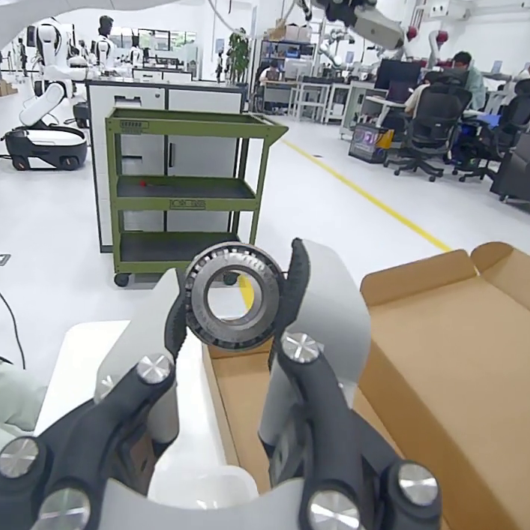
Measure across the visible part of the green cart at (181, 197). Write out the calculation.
Real size ≈ 63.5 cm
Edge pixels: (110, 197), (261, 197)
Size in the image = 261 - 110 = 151 px
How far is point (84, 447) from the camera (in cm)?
6.8
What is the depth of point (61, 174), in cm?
312.3
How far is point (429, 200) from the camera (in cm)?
279.6
